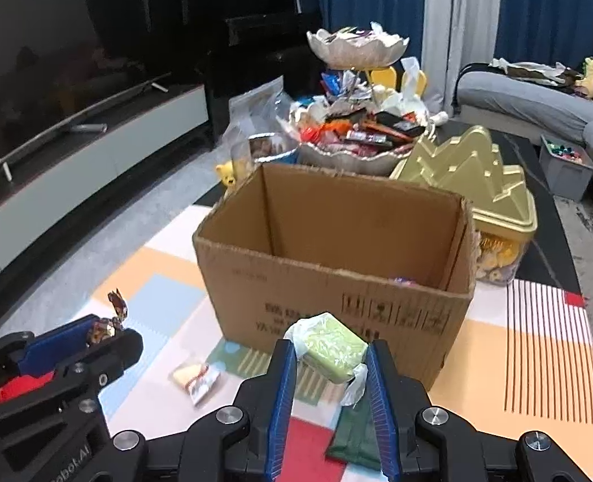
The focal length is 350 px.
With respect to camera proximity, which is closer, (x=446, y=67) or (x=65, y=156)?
(x=65, y=156)

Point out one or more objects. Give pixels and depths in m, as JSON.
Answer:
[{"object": "long black media cabinet", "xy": [121, 118], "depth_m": 1.347}]

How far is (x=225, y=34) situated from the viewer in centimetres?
150.7

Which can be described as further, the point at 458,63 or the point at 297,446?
the point at 458,63

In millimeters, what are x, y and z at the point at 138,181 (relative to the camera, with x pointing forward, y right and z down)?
(1642, -817, -310)

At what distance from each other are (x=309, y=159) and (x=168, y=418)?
0.424 m

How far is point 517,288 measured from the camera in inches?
16.26

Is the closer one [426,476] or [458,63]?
[426,476]

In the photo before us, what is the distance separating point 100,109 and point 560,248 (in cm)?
182.5

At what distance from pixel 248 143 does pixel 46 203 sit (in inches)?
39.46

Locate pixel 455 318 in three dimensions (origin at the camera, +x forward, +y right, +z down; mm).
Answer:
(230, 115, 57)

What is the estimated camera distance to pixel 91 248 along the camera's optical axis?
4.118 feet

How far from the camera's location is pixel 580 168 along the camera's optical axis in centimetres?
120.8

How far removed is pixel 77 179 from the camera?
1146 mm

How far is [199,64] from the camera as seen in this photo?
1666 millimetres

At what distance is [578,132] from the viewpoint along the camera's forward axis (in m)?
1.318

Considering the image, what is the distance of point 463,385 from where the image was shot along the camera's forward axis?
31.2 cm

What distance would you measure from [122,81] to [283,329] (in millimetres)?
1725
